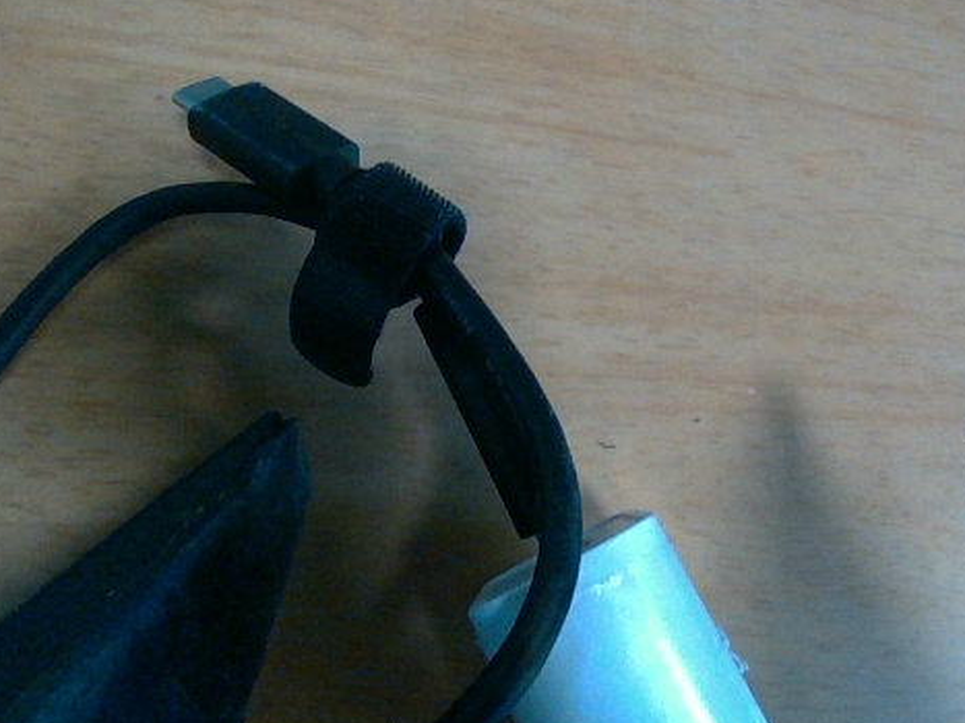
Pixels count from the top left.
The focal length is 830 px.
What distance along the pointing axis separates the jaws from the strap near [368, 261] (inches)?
To be level with the strap near [368, 261], the gripper must still advance 0.4 in.
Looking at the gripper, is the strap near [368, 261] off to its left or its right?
To grasp the strap near [368, 261], the jaws have to slide left.
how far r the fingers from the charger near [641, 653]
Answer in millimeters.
Straight-line range from the fingertips to the charger near [641, 653]: 25 mm.
